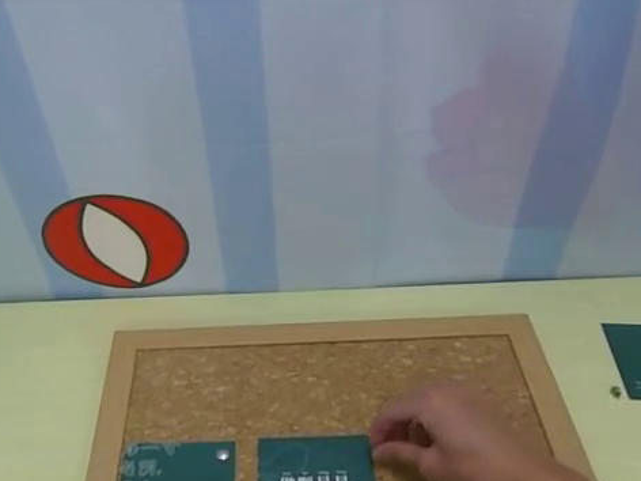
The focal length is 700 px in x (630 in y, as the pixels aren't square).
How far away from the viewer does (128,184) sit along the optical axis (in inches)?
24.41

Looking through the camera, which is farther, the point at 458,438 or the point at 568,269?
the point at 568,269

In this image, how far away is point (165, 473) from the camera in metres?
0.568

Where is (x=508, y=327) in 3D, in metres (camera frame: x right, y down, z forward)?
(0.177, 0.091, 0.696)

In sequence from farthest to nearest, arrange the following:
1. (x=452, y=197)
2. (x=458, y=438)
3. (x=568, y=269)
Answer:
(x=568, y=269)
(x=452, y=197)
(x=458, y=438)

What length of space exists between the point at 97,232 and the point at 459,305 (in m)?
0.367

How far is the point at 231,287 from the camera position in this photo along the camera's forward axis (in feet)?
2.402

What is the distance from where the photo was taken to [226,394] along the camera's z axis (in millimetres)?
625

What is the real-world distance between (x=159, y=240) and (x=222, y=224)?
67 millimetres

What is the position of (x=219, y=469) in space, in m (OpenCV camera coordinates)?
(-0.083, 0.204, 0.574)

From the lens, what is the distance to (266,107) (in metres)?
0.563

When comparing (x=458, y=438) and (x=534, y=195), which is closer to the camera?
(x=458, y=438)

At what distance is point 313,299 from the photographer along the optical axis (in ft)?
2.379

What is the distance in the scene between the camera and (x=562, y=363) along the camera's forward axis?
666mm

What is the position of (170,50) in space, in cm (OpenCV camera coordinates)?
(-11.4, -16.0, 51.8)

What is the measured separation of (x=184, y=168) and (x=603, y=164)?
37.1cm

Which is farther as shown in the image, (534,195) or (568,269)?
(568,269)

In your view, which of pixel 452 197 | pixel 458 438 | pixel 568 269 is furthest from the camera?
pixel 568 269

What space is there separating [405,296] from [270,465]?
0.246 meters

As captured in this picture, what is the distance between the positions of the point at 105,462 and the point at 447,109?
16.84 inches

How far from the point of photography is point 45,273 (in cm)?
70.6

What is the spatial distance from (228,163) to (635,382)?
41.9cm

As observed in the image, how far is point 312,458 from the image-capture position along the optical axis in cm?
58.1
